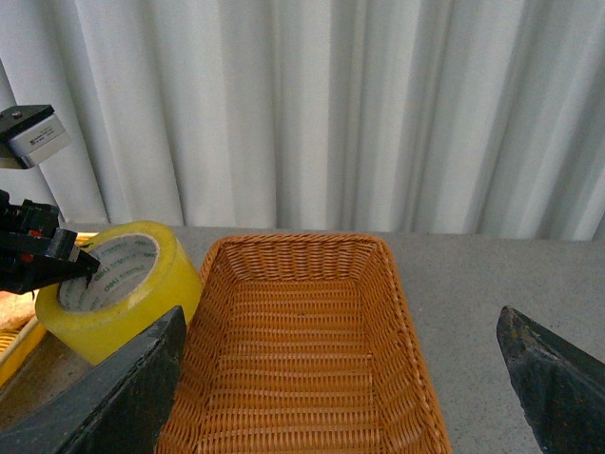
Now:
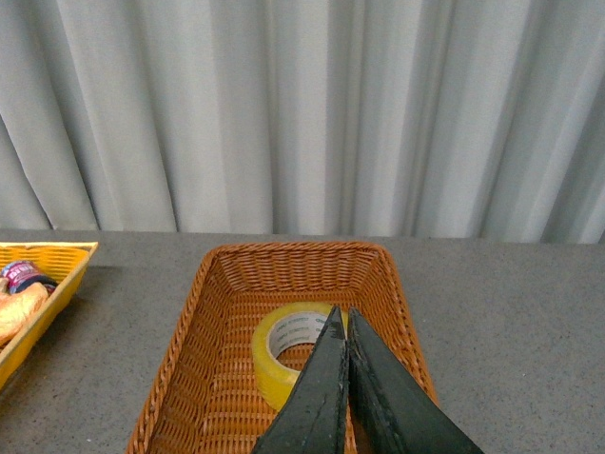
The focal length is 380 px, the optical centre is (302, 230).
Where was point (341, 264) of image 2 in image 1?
[342, 255]
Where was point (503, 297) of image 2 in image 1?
[497, 289]
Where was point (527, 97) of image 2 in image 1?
[522, 98]
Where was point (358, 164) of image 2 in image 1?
[358, 161]
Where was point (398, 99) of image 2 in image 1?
[397, 99]
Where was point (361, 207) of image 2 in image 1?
[361, 203]
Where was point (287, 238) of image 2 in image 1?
[290, 232]
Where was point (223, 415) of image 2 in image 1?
[227, 391]
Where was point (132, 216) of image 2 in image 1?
[141, 210]
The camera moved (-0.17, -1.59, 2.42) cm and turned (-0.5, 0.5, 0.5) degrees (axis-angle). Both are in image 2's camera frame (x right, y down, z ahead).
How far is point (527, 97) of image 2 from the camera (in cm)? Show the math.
In image 1: (522, 98)
Lens distortion: small
Corrected for the turn = (522, 98) rotated by (0.5, -0.5, -0.5) degrees = (517, 93)
Disparity in x = 517 - 527 = -10 px
Pixels from centre = 517 - 302 = 215 px
Depth = (focal length * move right - pixels from centre * move ahead) / disparity = (380 * (-0.17) - 215 * 2.42) / (-10) = (-64.6 - 520.3) / (-10) = -584.9 / (-10) = 58.5 cm
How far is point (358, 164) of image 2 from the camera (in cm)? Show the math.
In image 1: (358, 161)
Lens distortion: small
Corrected for the turn = (358, 161) rotated by (0.5, -0.5, -0.5) degrees = (354, 157)
Disparity in y = 157 - 164 = -7 px, too small to triangulate
Depth: about 64.2 cm
